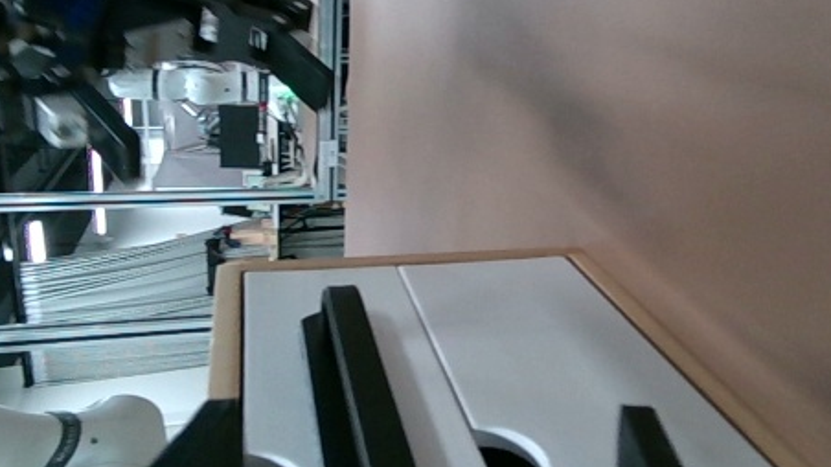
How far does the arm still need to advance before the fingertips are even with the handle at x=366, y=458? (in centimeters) 3.8 cm.
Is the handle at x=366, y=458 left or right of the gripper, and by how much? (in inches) Left 0.9 in.
